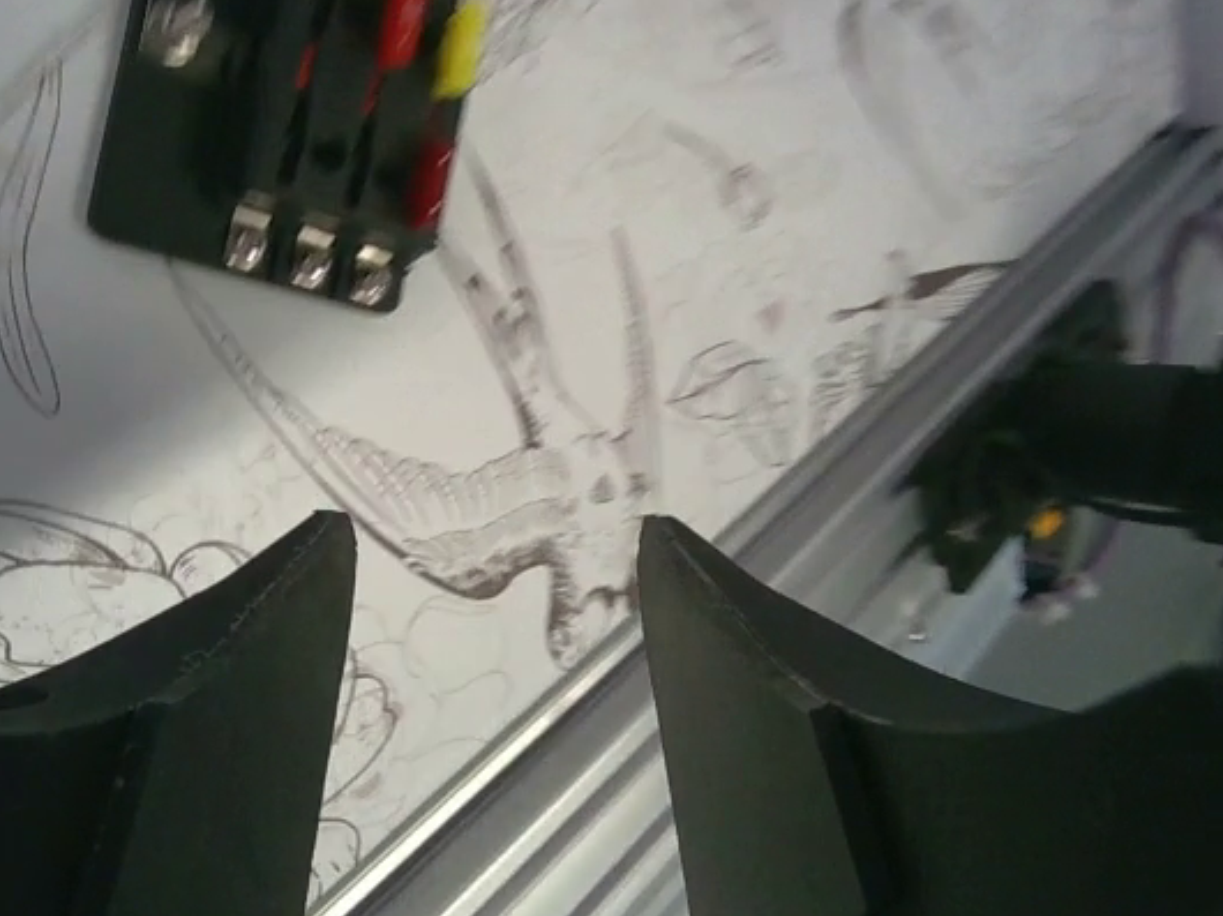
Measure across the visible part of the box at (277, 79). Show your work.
Real size ≈ 7.1 cm
Endpoints: (120, 42), (461, 124)
Size in pixels = √((461 - 120)² + (124 - 42)²) = 351 px
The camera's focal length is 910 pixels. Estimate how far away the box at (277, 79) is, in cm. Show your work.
Depth = focal length × real size / size in pixels = 910 × 7.1 / 351 = 18.4 cm
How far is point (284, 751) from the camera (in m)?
0.106
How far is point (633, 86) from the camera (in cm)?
26.2
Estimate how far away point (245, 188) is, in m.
0.177
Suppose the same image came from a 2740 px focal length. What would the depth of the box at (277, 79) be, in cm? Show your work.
Depth = focal length × real size / size in pixels = 2740 × 7.1 / 351 = 55.4 cm
